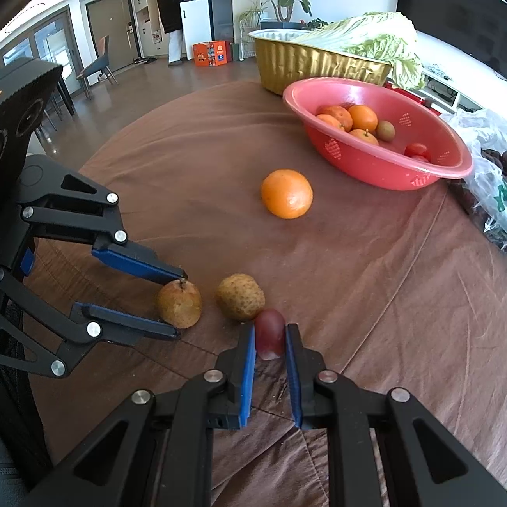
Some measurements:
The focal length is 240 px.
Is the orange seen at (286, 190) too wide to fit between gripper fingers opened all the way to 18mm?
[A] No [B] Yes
B
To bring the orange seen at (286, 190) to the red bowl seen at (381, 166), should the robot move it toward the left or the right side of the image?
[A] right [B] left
A
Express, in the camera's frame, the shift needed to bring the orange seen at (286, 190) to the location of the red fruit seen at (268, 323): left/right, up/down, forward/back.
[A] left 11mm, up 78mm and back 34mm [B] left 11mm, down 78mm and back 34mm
B
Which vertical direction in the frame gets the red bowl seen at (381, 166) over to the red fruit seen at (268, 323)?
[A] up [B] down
B
